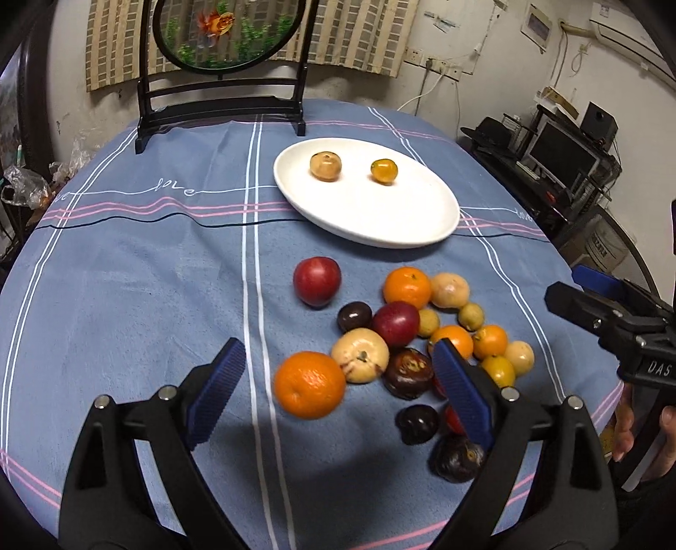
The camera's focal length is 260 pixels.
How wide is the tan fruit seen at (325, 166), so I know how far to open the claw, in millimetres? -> Roughly 44 mm.
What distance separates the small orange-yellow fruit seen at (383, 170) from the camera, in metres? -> Roughly 0.357 m.
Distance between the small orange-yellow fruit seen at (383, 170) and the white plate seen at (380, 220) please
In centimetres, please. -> Roughly 9.5 cm.
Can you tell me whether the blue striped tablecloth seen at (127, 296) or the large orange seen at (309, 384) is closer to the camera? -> The large orange.
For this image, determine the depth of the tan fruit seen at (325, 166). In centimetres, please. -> Roughly 33.0 cm.
